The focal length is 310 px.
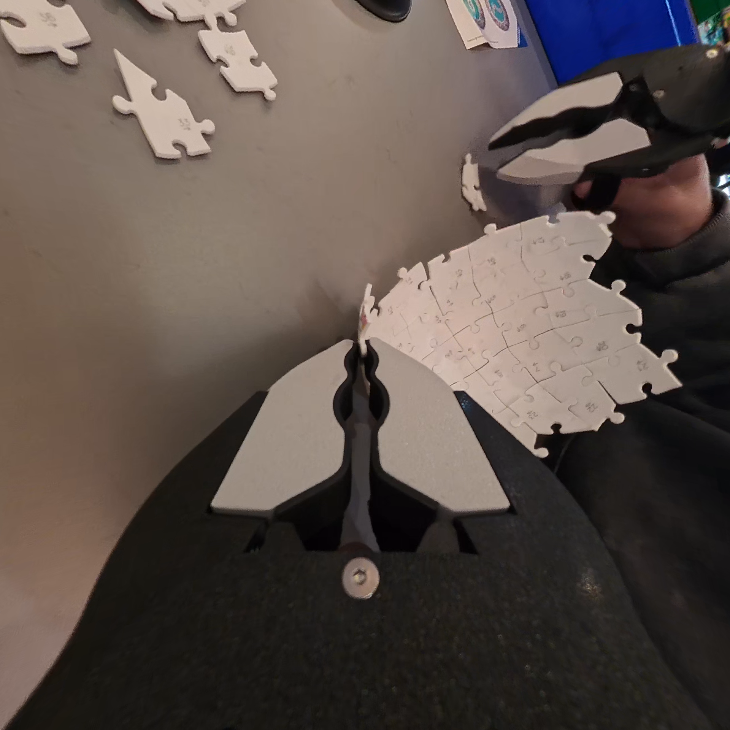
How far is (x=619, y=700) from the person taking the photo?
0.04m

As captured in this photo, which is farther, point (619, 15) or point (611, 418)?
point (619, 15)

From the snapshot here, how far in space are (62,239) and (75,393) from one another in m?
0.06

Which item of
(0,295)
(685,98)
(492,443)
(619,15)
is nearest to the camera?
(492,443)

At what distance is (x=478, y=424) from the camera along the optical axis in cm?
8.3

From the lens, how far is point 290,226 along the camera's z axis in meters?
0.16

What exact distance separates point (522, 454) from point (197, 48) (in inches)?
8.70

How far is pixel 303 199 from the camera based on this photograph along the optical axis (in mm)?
167

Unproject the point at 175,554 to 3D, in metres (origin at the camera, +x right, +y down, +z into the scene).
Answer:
(-0.034, 0.034, 0.056)

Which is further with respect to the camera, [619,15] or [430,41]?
[619,15]

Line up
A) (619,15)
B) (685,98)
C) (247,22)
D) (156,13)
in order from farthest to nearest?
(619,15)
(685,98)
(247,22)
(156,13)

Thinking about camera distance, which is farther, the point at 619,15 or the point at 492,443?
the point at 619,15

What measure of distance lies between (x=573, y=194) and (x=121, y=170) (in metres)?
0.31

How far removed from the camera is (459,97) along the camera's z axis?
0.27 m

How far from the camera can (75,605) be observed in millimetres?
100

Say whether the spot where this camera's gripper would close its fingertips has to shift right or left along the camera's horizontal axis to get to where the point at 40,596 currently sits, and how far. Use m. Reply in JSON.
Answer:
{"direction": "left", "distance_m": 0.101}

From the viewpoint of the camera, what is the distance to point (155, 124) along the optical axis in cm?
13.0

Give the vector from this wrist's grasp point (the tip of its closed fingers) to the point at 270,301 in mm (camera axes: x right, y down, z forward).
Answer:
(-45, -21, 7)

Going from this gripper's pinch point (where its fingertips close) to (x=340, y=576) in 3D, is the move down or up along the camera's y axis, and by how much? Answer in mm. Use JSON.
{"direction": "down", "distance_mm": 44}

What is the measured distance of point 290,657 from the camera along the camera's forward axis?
0.04 meters

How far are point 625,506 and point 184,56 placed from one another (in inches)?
16.17

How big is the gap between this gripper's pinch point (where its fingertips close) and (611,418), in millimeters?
131

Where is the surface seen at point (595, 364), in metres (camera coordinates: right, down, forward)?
(0.119, 0.000, 0.159)

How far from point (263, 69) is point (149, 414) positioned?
182mm

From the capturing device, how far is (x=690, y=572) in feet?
0.70

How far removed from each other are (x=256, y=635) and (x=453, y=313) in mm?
169

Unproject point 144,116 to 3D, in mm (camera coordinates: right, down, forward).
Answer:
(-92, -104, 128)
